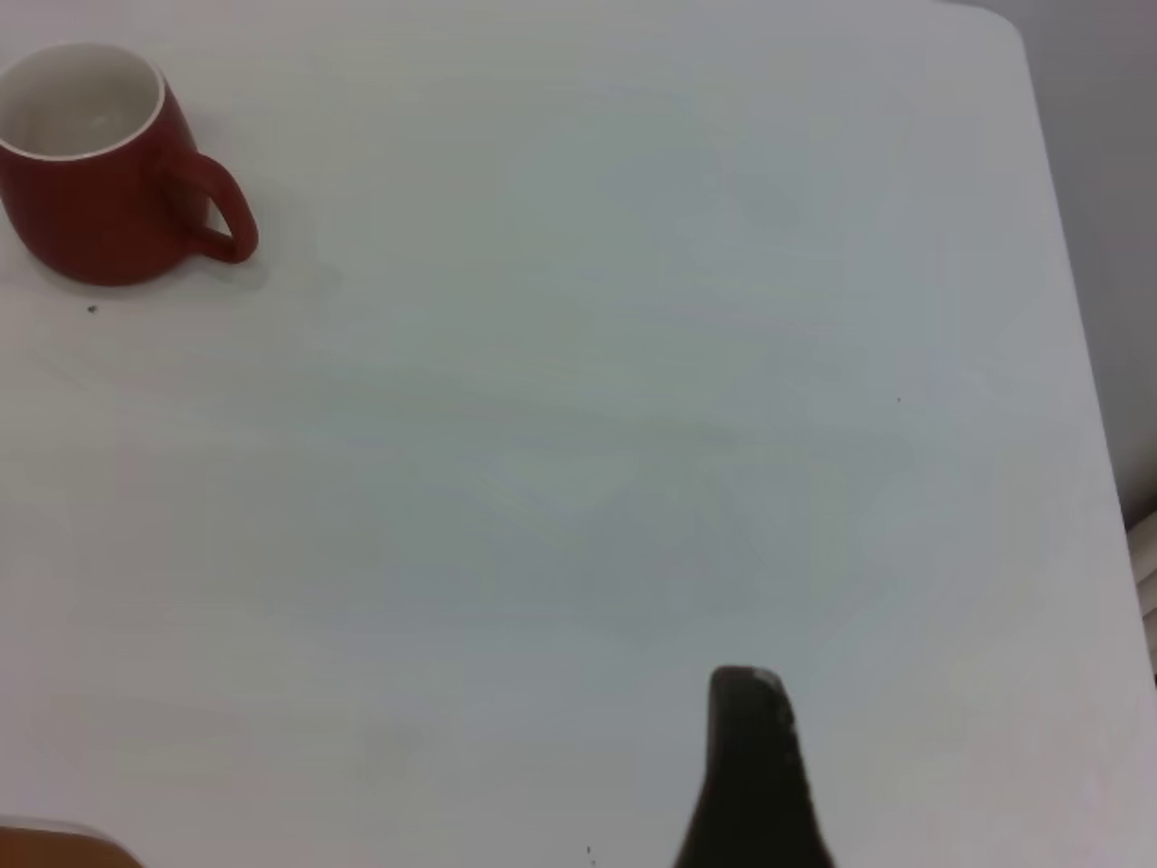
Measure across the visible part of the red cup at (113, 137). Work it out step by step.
True span ≈ 10.7 cm
Opposite edges: (95, 43), (141, 279)
Span in pixels = √((141 - 95)² + (279 - 43)²) = 240 px
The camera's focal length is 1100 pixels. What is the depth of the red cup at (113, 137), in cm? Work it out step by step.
Depth = focal length × true span / span in pixels = 1100 × 10.7 / 240 = 49.0 cm
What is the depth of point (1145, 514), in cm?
99.3
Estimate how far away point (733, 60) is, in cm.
65.8
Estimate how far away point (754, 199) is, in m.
0.605
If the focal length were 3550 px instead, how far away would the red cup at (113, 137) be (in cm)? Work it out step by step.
Depth = focal length × true span / span in pixels = 3550 × 10.7 / 240 = 158.3 cm
